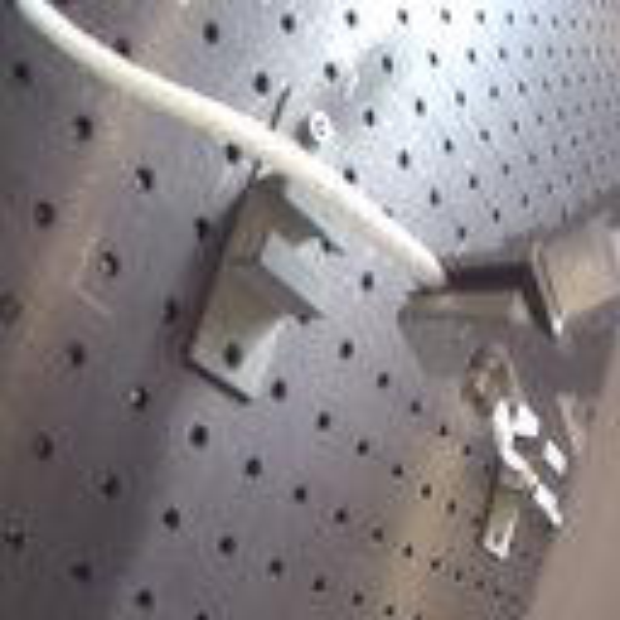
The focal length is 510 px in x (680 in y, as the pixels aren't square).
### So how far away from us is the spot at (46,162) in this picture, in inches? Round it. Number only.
5

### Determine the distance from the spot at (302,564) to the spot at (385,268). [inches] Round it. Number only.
4

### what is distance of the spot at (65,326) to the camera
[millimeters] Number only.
142

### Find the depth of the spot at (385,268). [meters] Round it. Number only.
0.22

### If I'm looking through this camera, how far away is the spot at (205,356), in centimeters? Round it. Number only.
17

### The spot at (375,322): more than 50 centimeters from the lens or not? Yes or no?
no

